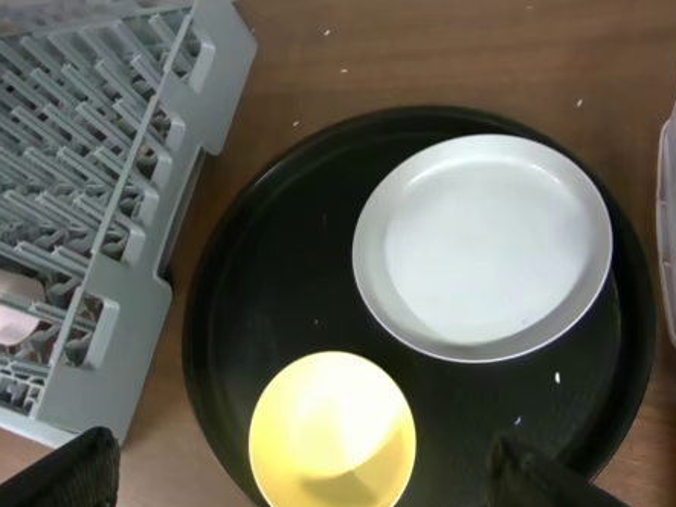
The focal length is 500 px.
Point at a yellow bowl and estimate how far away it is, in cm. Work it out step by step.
Position in the image: (331, 428)
Endpoints: (270, 382), (392, 504)
Apparent size = √((392 − 270)² + (504 − 382)²) = 173 px
True size ≈ 11.9 cm
Distance from the camera = focal length × true size / apparent size = 500 × 11.9 / 173 = 34.4 cm
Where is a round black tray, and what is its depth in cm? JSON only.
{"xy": [278, 310], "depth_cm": 44.3}
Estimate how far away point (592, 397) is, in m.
0.329
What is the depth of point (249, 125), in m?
0.546
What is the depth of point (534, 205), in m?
0.387
